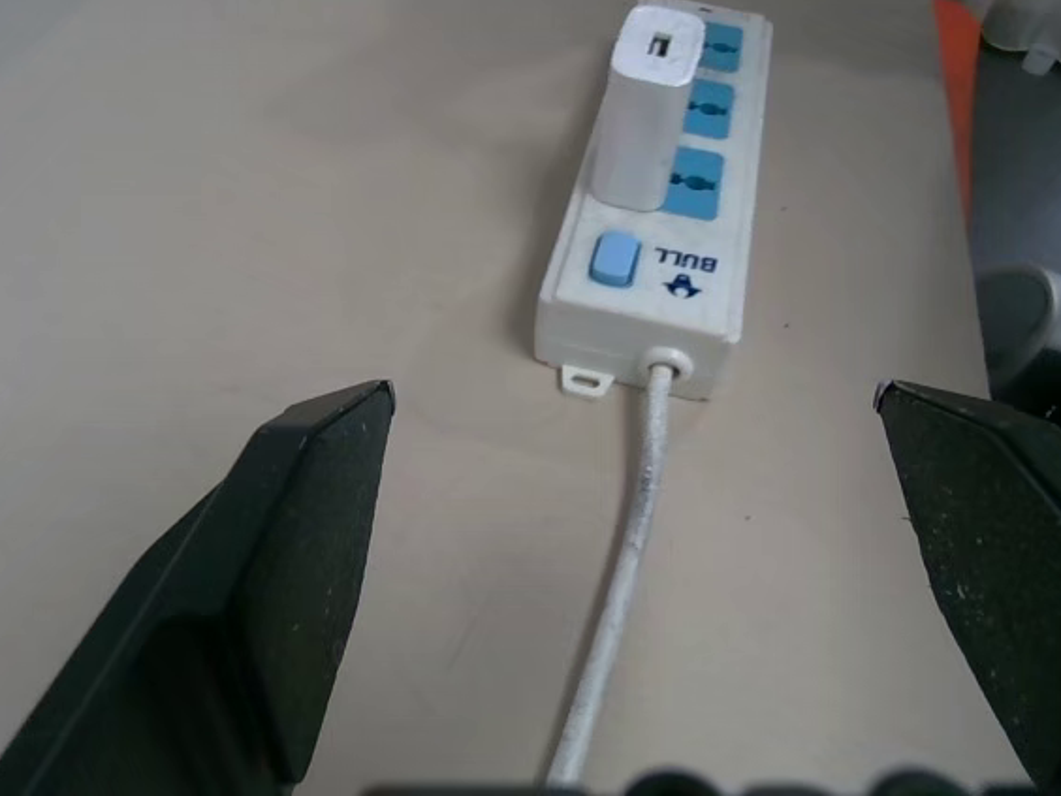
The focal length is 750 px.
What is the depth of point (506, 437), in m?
0.210
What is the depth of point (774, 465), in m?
0.212
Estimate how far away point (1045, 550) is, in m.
0.069
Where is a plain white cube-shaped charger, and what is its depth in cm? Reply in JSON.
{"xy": [644, 104], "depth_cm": 19.6}
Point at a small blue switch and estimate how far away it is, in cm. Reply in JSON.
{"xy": [616, 258], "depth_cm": 20.8}
